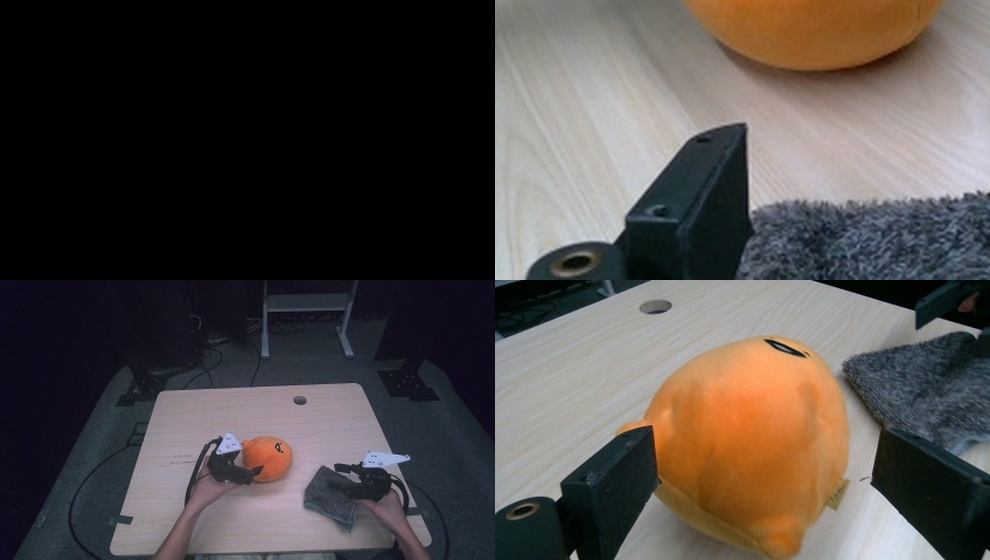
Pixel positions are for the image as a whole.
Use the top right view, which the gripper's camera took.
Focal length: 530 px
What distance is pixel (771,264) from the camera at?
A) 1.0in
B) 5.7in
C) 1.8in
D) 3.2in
B
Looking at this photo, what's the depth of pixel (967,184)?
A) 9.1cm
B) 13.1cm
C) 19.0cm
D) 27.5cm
C
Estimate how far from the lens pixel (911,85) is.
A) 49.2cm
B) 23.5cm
B
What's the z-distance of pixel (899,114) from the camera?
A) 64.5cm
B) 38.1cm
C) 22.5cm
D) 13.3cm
C
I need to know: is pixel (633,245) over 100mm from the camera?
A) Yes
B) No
B
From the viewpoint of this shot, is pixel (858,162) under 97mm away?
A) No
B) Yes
A
